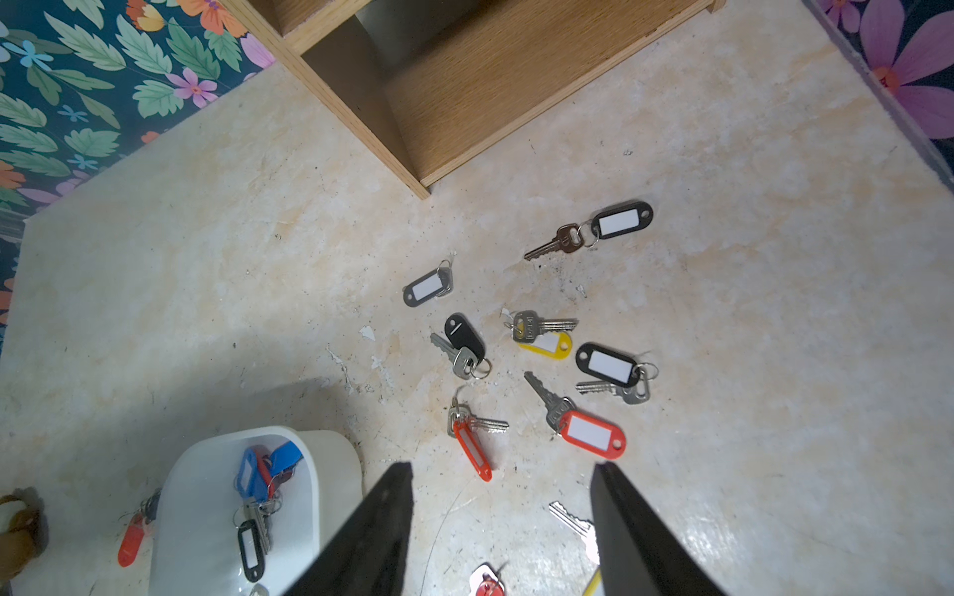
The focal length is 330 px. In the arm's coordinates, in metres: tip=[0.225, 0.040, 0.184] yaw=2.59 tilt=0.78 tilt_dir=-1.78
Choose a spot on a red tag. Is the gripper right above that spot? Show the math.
Red tag: at (584, 431)
Spot straight below the gripper: (566, 423)
Gap right in the image: about 0.013 m
Gap up in the image: about -0.005 m
Image right, in the arm's axes = (cos(yaw), sin(yaw)) = (cos(2.59), sin(2.59)) = (-0.852, 0.524)
Image up, in the arm's axes = (-sin(yaw), cos(yaw)) = (-0.524, -0.852)
Move = gap right * image right + gap up * image up = 0.013 * (-0.852, 0.524) + (-0.005) * (-0.524, -0.852) = (-0.008, 0.011) m
Target = tip + move = (0.225, 0.040) + (-0.008, 0.011) = (0.217, 0.051) m
Distance to move = sqrt((-0.008)^2 + 0.011^2) = 0.014 m
Lined up (within 0.02 m)? 0.014 < 0.02, so yes
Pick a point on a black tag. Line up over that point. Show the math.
Black tag: at (458, 330)
Spot straight below the gripper: (566, 423)
Gap right in the image: about -0.091 m
Gap up in the image: about 0.071 m
Image right, in the arm's axes = (cos(yaw), sin(yaw)) = (cos(2.59), sin(2.59)) = (-0.852, 0.524)
Image up, in the arm's axes = (-sin(yaw), cos(yaw)) = (-0.524, -0.852)
Move = gap right * image right + gap up * image up = -0.091 * (-0.852, 0.524) + 0.071 * (-0.524, -0.852) = (0.040, -0.108) m
Target = tip + move = (0.225, 0.040) + (0.040, -0.108) = (0.265, -0.068) m
Distance to move = sqrt(0.040^2 + (-0.108)^2) = 0.115 m
Lined up to begin with (within 0.02 m)? 0.115 >= 0.02, so no
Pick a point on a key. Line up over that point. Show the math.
Key: at (568, 241)
Spot straight below the gripper: (566, 423)
Gap right in the image: about 0.009 m
Gap up in the image: about 0.140 m
Image right, in the arm's axes = (cos(yaw), sin(yaw)) = (cos(2.59), sin(2.59)) = (-0.852, 0.524)
Image up, in the arm's axes = (-sin(yaw), cos(yaw)) = (-0.524, -0.852)
Move = gap right * image right + gap up * image up = 0.009 * (-0.852, 0.524) + 0.140 * (-0.524, -0.852) = (-0.081, -0.115) m
Target = tip + move = (0.225, 0.040) + (-0.081, -0.115) = (0.144, -0.075) m
Distance to move = sqrt((-0.081)^2 + (-0.115)^2) = 0.141 m
Lined up to begin with (within 0.02 m)? 0.141 >= 0.02, so no
